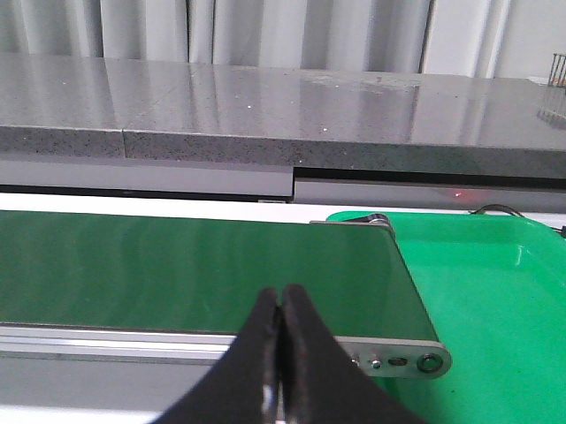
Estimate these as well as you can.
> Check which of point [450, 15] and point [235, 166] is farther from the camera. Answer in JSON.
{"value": "point [450, 15]"}
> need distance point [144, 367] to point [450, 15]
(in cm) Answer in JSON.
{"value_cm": 108.6}
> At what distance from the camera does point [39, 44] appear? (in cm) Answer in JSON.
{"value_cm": 109.6}
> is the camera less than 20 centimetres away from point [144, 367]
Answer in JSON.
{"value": false}
